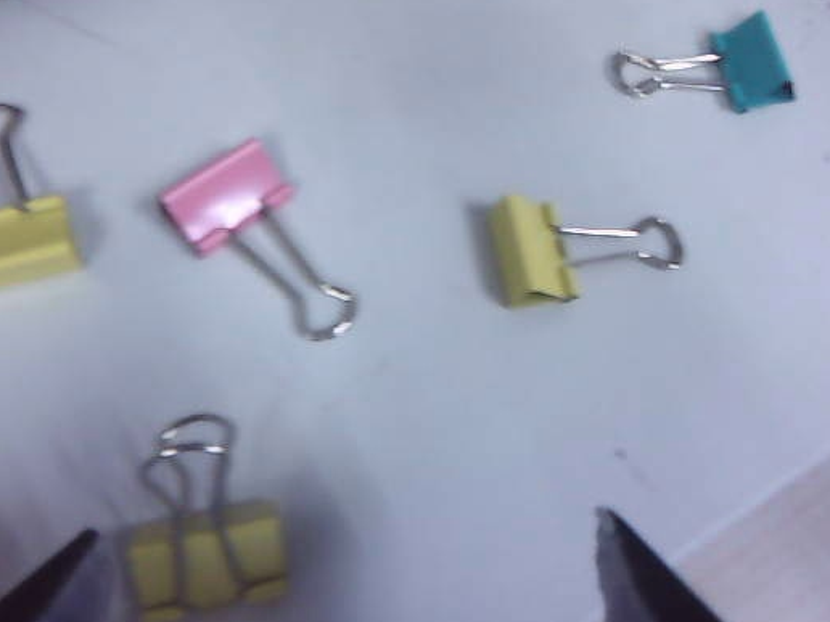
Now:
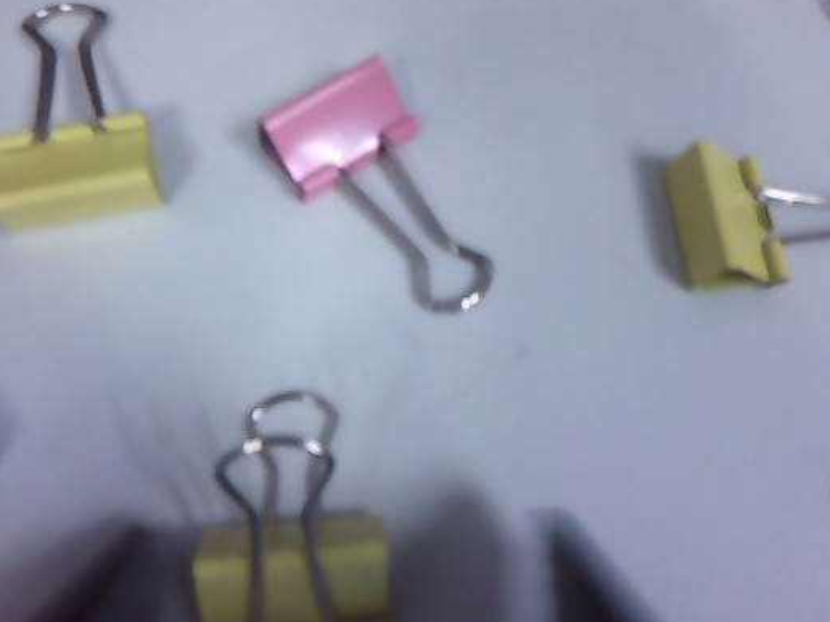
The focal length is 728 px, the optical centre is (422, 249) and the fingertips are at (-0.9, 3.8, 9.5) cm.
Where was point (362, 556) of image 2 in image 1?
[260, 529]
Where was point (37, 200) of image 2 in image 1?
out of view
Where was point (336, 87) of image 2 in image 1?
[222, 165]
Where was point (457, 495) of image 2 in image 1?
[335, 482]
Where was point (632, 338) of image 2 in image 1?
[466, 348]
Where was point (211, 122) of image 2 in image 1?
[118, 198]
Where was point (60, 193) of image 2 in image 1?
out of view
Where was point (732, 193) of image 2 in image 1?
[536, 232]
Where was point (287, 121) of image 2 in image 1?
[181, 195]
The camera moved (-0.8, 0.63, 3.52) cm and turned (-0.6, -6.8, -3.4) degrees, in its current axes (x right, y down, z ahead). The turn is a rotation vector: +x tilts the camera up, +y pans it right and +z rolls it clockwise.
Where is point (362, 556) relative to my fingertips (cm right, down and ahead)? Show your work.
In image 1: (260, 529)
Lens distortion: small
With the camera's turn undone = (260, 529) rotated by (0.6, 6.8, 3.4) degrees = (334, 507)
Parallax in y = 507 - 556 = -49 px
Pixels from centre = 507 - 249 = 258 px
Depth = (focal length × move down - pixels from centre × move ahead) / parallax = (728 × 0.63 - 258 × 3.52) / (-49) = (458.64 - 908.16) / (-49) = -449.52 / (-49) = 9.2 cm
Right of the camera = (x - centre x) × depth / focal length = (362 - 422) × 9.2 / 728 = -0.8 cm
Down from the camera = (y - centre y) × depth / focal length = (556 - 249) × 9.2 / 728 = 3.9 cm
From the fingertips = (right, down, depth) - fingertips = (-0.8, 3.9, 9.2) - (-0.9, 3.8, 9.5) = (0.1, 0.1, -0.3) cm
Between the fingers? yes
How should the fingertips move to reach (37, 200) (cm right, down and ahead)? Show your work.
In image 1: out of view, so can't triangulate
Depth ≈ 11.2 cm
Right of the camera = (x - centre x) × depth / focal length = (37 - 422) × 11.2 / 728 = -5.9 cm
Down from the camera = (y - centre y) × depth / focal length = (200 - 249) × 11.2 / 728 = -0.8 cm
From the fingertips = (right, down, depth) - fingertips = (-5.9, -0.8, 11.2) - (-0.9, 3.8, 9.5) = (-5.0, -4.6, 1.7) cm
Between the fingers? no
